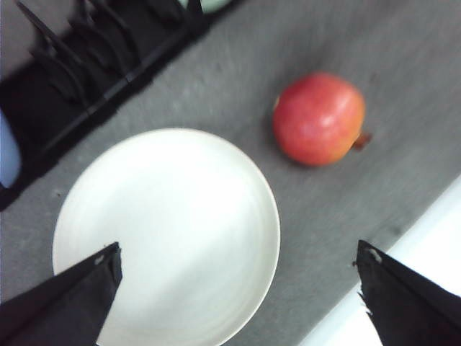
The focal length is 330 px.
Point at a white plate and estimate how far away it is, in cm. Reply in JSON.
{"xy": [186, 205], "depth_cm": 32.4}
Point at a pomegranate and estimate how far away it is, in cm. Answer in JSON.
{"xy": [319, 112], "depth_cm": 27.2}
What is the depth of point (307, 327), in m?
0.290
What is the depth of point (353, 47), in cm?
37.4
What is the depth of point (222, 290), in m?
0.296
